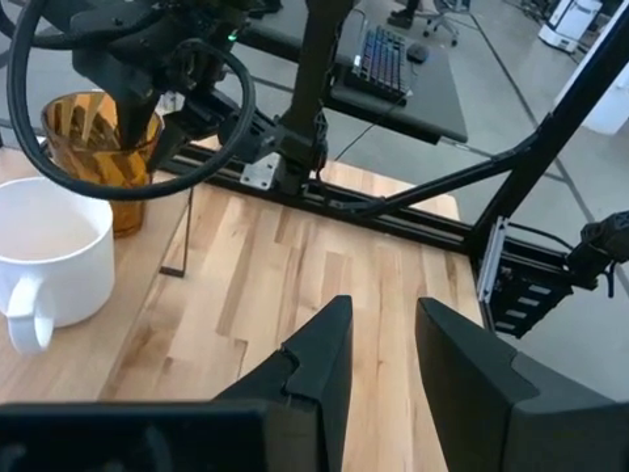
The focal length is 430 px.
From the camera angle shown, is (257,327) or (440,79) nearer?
(257,327)

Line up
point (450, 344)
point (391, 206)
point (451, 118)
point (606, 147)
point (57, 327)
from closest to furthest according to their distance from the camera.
point (450, 344)
point (57, 327)
point (391, 206)
point (451, 118)
point (606, 147)

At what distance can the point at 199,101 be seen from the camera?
1.106 ft

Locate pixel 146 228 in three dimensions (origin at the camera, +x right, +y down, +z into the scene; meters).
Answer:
(-0.170, -0.007, 0.446)

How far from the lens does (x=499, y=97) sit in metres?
3.304

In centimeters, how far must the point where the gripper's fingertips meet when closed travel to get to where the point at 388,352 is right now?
51.5

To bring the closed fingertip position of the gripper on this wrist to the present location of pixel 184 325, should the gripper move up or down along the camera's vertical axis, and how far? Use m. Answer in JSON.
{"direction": "down", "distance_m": 0.092}

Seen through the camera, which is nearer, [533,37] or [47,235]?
[47,235]

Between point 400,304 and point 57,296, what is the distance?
0.481 meters

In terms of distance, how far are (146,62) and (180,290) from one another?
34.4 cm

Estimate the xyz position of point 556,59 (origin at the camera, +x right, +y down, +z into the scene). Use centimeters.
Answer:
(266.2, -194.3, 446.6)

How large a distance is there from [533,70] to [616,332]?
2.976m

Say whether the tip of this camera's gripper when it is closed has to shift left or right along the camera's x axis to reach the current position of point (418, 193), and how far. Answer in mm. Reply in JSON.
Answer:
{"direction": "right", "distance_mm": 159}

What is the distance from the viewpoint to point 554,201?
249.4 cm

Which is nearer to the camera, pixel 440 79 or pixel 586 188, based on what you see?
pixel 440 79

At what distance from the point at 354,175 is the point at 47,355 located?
63.9 cm

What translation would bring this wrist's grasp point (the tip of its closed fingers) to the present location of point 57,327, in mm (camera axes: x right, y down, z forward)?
(-216, 50, 232)

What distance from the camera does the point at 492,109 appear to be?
3089 millimetres

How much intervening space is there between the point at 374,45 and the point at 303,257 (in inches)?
29.47

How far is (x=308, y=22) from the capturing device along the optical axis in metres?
0.536

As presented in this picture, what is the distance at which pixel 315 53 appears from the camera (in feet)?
1.836

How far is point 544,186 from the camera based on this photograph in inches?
102.50

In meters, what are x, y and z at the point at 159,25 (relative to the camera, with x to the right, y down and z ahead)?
(-0.103, -0.140, 0.291)

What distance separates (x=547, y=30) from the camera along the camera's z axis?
445.5cm

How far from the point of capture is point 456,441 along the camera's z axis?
7.7 cm

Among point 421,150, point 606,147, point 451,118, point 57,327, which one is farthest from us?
point 606,147

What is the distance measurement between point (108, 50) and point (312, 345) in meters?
0.301
